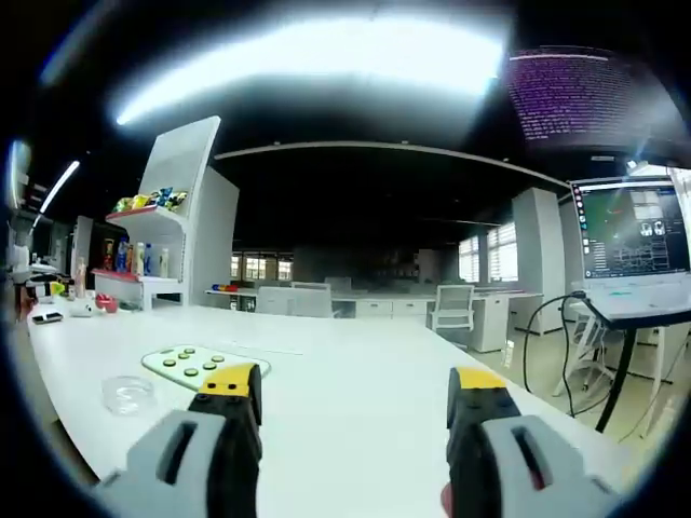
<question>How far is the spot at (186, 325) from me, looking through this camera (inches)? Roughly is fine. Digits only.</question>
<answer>26</answer>
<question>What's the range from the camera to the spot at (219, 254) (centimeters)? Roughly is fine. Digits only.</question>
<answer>320</answer>
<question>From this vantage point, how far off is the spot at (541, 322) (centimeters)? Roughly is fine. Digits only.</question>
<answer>270</answer>
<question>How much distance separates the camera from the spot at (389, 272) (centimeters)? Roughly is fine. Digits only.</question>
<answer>440</answer>
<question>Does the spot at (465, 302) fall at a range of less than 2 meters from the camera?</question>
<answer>no</answer>
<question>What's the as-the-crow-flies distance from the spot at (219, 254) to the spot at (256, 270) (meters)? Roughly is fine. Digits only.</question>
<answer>1.16</answer>
